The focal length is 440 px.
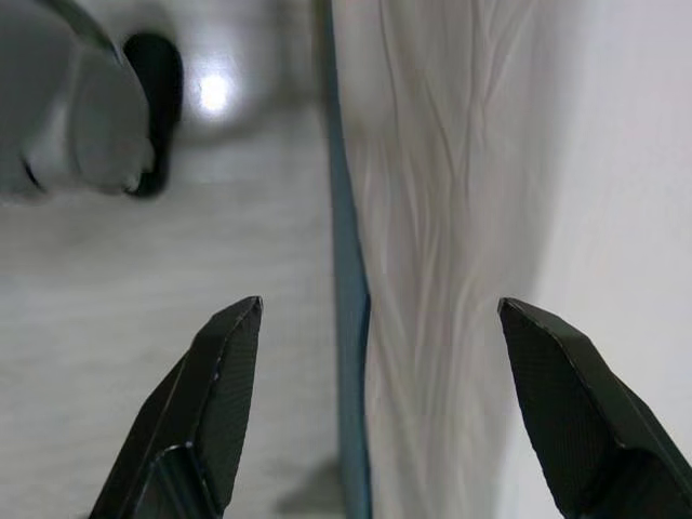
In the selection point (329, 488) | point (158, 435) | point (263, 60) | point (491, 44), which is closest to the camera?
point (158, 435)

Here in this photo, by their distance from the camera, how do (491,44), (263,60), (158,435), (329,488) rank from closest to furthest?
(158,435)
(491,44)
(263,60)
(329,488)

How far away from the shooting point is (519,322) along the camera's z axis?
100 millimetres

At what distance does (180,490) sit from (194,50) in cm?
57.3

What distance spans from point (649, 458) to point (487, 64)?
0.590ft

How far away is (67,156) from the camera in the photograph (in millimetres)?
225

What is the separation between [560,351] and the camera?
83mm

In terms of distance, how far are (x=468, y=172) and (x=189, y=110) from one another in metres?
0.45

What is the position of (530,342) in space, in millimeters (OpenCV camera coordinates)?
(40, 19, 95)

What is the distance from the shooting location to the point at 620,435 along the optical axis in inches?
2.63

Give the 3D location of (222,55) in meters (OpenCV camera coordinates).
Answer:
(-0.153, -0.247, 0.545)

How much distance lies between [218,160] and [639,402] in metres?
0.59

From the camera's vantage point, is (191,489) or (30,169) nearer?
(191,489)

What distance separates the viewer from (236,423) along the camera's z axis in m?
0.08

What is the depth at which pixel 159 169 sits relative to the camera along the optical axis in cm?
56.5

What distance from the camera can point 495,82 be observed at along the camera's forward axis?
200 mm

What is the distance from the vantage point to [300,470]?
2.750 feet

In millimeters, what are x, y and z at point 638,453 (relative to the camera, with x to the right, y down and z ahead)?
(44, 30, 65)

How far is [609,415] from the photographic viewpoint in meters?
0.07

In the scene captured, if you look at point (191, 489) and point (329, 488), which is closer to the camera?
point (191, 489)

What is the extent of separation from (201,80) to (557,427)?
572 mm

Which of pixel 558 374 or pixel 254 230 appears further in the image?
pixel 254 230
